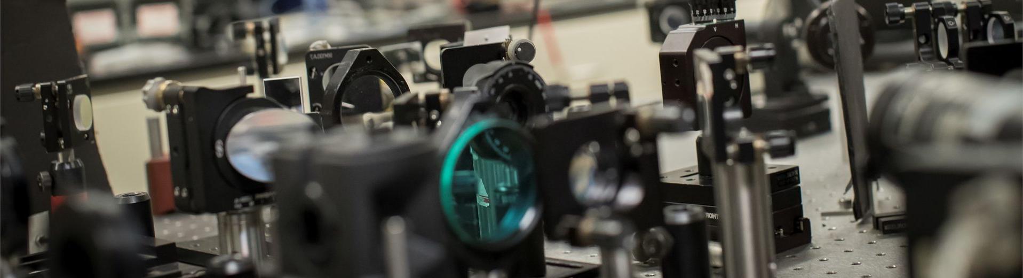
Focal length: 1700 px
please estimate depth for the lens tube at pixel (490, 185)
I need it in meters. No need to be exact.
0.71 meters

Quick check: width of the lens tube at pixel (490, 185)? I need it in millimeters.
52 millimeters

